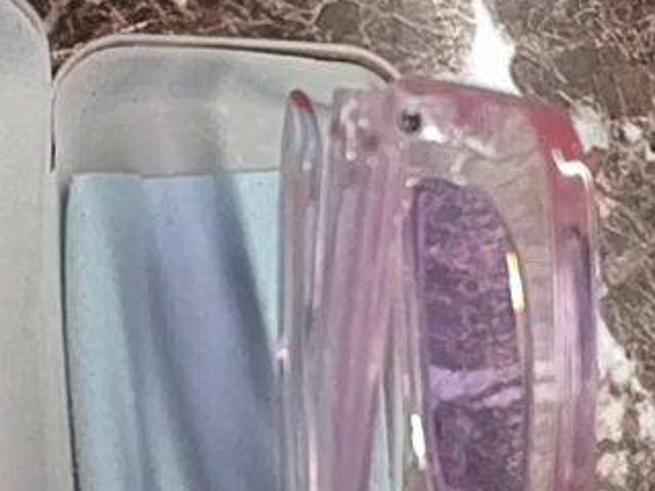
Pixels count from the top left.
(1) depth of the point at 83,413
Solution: About 0.122 meters.
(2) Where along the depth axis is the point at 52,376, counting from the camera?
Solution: About 0.117 meters.
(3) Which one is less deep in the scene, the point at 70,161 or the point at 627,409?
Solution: The point at 70,161.
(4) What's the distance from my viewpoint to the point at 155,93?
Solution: About 0.124 meters.
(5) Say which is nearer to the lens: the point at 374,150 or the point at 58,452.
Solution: The point at 374,150.
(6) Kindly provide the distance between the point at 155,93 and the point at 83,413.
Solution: About 0.059 meters.
